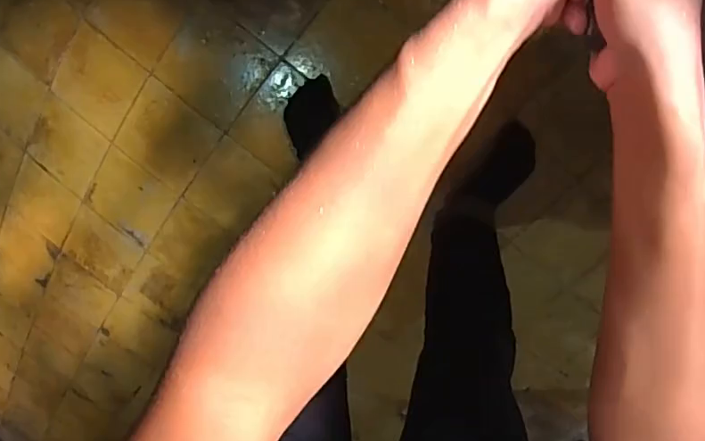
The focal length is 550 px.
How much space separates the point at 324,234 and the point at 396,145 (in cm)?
5.0

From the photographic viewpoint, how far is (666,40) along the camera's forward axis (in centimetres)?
20.0

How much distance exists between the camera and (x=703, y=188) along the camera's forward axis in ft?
0.718

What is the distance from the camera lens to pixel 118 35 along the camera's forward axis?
38.71 inches

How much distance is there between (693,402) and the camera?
0.803 ft

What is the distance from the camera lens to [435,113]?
9.29 inches

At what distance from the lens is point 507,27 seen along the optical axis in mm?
225

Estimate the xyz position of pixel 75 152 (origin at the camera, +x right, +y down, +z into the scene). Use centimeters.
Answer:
(-64.2, -14.2, 113.8)

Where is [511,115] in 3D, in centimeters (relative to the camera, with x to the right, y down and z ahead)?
(31.7, -20.9, 105.4)

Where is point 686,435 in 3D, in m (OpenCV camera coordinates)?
(0.181, 0.125, 0.247)

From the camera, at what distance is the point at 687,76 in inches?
8.06

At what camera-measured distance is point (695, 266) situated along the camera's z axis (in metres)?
0.231

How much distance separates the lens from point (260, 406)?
246 mm
